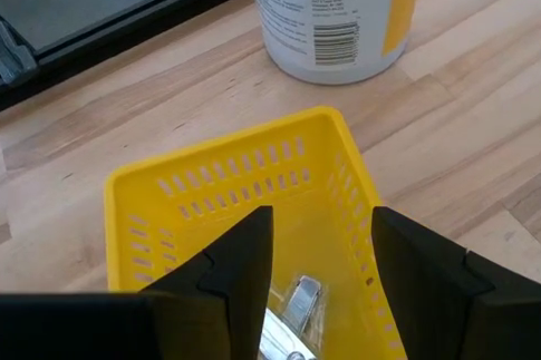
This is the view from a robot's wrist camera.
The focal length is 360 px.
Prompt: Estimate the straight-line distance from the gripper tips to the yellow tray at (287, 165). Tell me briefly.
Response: About 8.3 cm straight-line.

